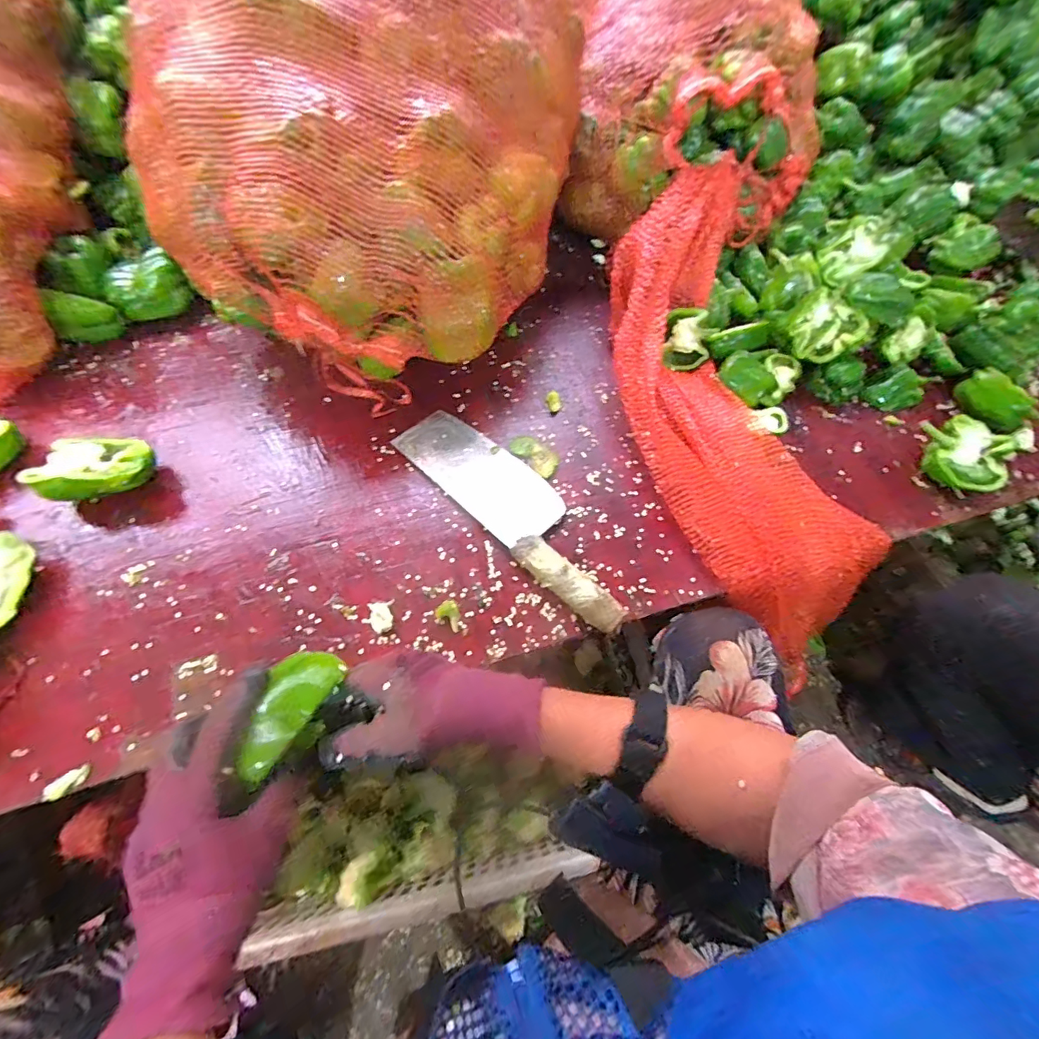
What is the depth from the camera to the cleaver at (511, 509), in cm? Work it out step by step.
Edges: (421, 421), (630, 619)
True span across the view ≈ 31.0 cm
Span in pixels = sqrt((630 - 421)^2 + (619 - 421)^2) = 288 px
Focal length ≈ 480 px
Distance from the camera = focal length * true span / span in pixels = 480 * 31.0 / 288 = 51.7 cm
